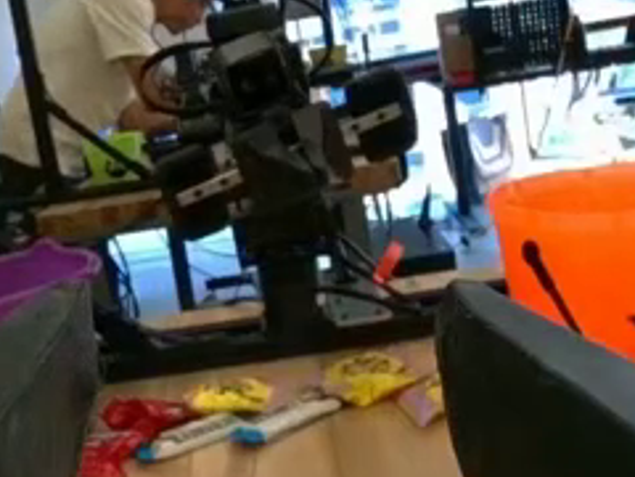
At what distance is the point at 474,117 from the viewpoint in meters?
4.018

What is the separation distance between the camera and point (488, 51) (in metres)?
3.713

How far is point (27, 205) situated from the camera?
6.749 feet

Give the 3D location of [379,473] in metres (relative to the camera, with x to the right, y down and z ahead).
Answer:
(0.037, 0.147, 0.564)

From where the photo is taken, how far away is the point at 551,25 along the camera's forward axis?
12.220 feet

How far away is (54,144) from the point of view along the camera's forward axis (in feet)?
6.815

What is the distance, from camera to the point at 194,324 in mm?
847

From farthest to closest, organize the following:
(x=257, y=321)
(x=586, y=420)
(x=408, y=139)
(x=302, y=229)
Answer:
(x=257, y=321), (x=302, y=229), (x=408, y=139), (x=586, y=420)

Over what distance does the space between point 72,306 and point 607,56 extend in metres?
4.041

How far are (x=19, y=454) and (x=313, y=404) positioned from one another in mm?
592

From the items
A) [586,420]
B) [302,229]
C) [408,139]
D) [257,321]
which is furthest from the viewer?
[257,321]

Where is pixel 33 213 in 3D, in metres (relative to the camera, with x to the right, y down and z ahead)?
(-0.689, -0.060, 2.019)

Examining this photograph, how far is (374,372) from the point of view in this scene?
26.98 inches

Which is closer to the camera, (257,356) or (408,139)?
(408,139)

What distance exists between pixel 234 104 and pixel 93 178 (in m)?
1.583

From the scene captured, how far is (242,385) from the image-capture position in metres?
0.690

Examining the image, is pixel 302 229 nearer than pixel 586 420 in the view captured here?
No

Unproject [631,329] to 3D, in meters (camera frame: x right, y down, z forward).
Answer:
(0.197, 0.057, 0.584)

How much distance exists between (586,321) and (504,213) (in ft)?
0.296

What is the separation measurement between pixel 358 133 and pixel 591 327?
0.657 ft

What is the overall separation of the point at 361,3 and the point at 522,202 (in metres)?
3.750

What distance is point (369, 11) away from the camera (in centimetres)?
427.0
